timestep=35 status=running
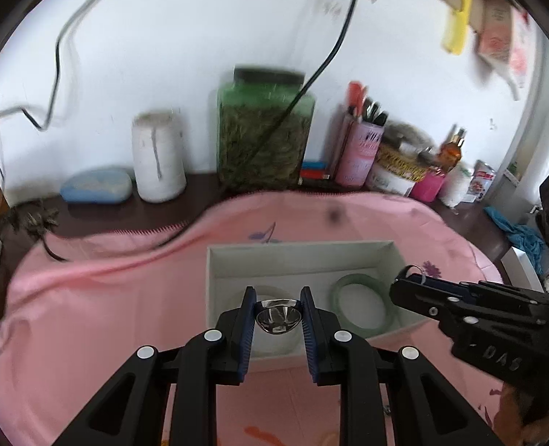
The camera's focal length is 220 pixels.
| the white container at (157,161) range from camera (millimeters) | 246 |
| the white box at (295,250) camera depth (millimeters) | 194 |
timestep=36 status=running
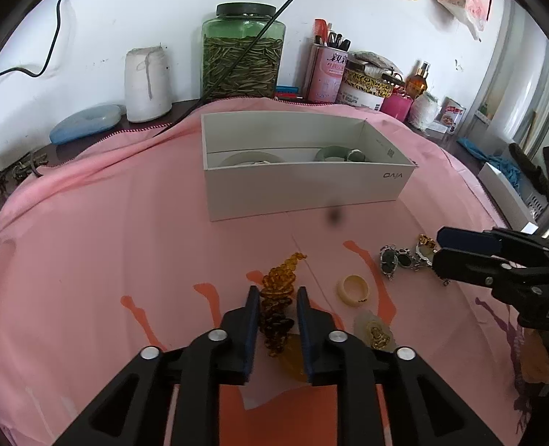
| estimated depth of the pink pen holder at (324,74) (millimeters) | 319 |
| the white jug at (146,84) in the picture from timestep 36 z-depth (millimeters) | 228 |
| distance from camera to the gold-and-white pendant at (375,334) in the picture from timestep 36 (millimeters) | 118 |
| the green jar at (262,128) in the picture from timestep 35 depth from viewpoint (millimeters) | 239 |
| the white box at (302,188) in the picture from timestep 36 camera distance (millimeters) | 161 |
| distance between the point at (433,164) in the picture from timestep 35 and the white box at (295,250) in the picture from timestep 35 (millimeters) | 297 |
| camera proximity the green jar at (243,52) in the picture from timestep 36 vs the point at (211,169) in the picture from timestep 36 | point at (211,169) in the picture from timestep 36 |
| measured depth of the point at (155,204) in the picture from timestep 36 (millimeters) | 163 |
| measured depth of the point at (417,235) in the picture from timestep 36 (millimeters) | 181 |
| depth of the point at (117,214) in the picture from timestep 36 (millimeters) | 151 |
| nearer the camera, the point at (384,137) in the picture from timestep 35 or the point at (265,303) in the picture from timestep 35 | point at (265,303) in the picture from timestep 35 |
